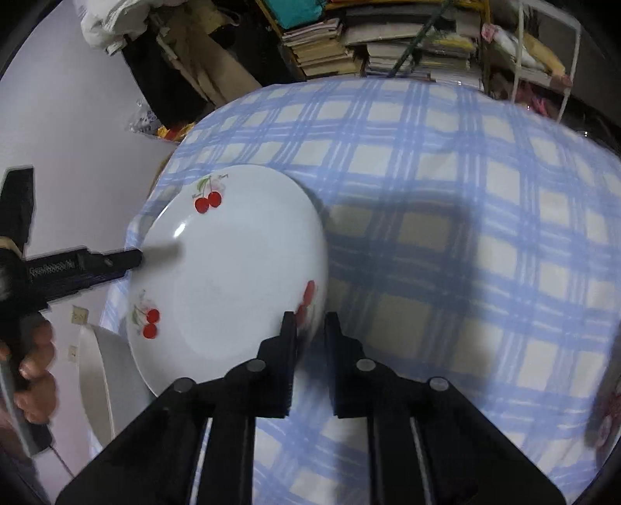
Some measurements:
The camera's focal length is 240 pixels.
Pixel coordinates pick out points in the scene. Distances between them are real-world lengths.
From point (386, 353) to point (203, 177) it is 19 cm.
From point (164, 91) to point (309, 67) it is 53 cm.
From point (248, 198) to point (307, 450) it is 18 cm.
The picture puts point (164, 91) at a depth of 58 cm.
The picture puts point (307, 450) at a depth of 11 cm.
